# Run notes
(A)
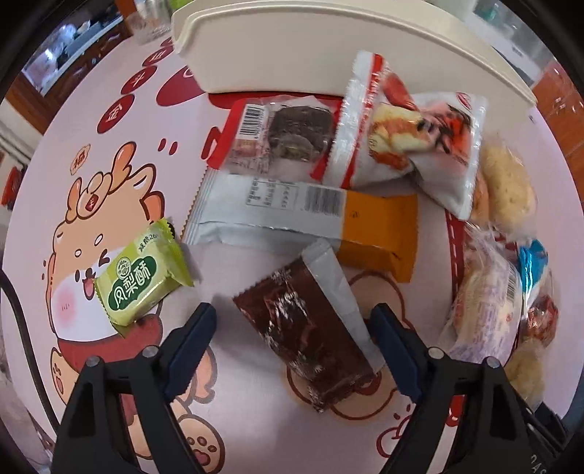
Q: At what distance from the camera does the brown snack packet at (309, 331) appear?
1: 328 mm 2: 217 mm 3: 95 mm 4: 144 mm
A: 3
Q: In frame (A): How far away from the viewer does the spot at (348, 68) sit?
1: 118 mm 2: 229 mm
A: 1
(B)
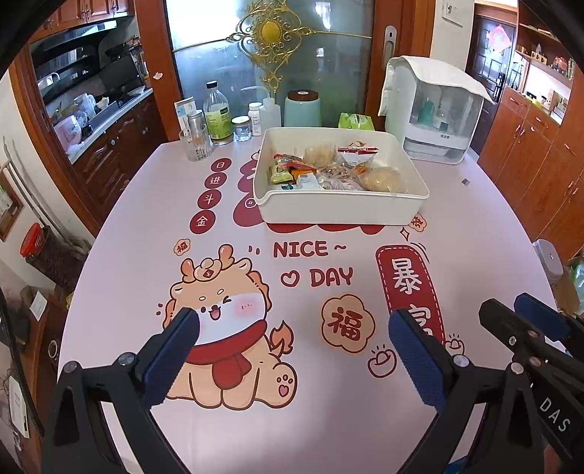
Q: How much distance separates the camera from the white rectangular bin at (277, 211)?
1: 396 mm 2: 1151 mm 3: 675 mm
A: 1
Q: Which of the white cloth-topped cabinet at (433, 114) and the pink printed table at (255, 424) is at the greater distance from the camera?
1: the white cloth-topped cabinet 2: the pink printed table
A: 1
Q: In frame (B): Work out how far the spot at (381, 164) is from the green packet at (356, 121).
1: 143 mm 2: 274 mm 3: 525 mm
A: 1
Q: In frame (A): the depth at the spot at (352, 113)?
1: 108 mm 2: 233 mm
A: 1
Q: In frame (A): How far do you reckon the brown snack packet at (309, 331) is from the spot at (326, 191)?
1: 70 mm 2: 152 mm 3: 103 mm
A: 1
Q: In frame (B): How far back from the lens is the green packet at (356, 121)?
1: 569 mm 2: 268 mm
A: 1
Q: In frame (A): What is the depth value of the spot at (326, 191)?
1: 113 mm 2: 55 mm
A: 1
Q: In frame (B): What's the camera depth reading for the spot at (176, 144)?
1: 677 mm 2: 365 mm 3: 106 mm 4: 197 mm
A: 1
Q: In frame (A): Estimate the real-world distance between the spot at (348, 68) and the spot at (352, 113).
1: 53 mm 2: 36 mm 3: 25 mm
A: 1
